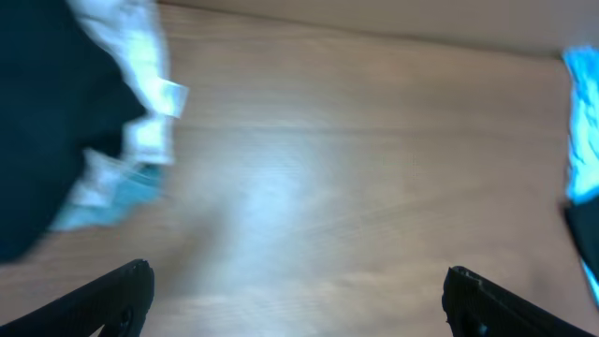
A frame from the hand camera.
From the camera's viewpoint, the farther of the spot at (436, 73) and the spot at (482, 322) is the spot at (436, 73).
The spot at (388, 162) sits four hundred seventy-seven millimetres from the camera.
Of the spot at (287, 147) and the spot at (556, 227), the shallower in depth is the spot at (287, 147).
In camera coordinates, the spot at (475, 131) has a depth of five hundred forty-two millimetres.
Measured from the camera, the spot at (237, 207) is three hundred ninety-five millimetres away.
